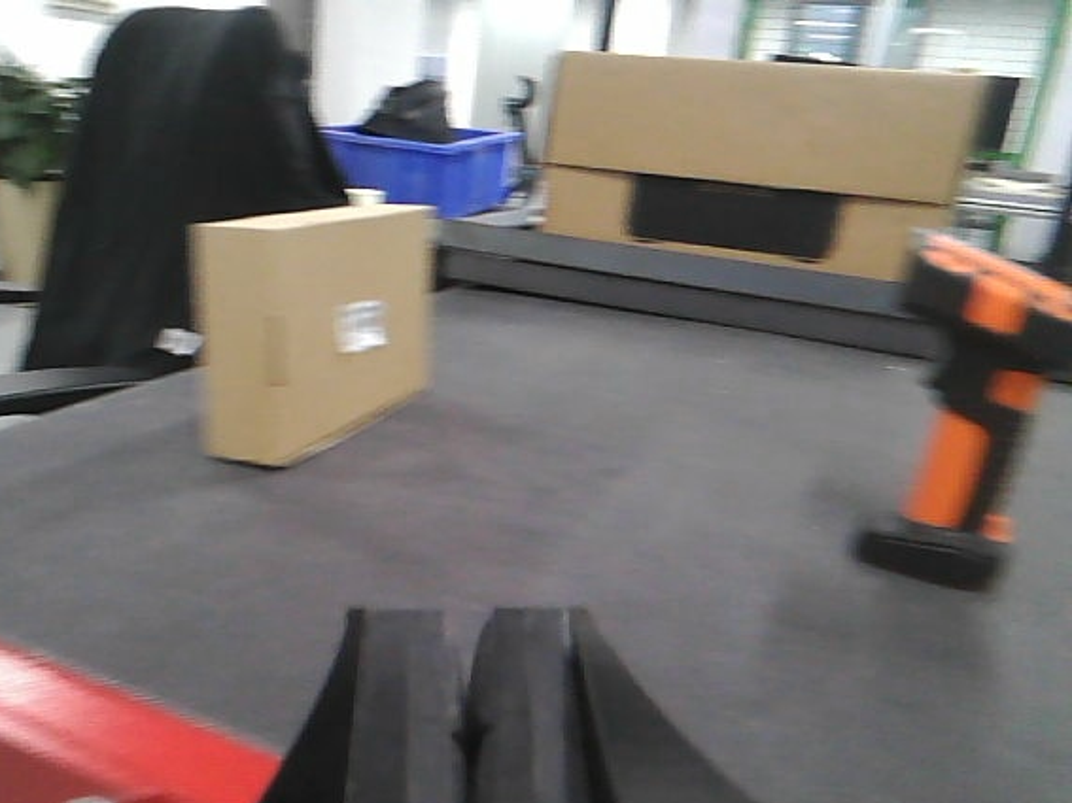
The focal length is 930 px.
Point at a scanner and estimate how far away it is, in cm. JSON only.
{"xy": [972, 426], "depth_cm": 50.0}
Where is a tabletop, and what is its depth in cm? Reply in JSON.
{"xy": [619, 473], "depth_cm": 63.6}
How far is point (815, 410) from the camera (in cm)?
80.6
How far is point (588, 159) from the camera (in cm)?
123.7
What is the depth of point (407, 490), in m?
0.58
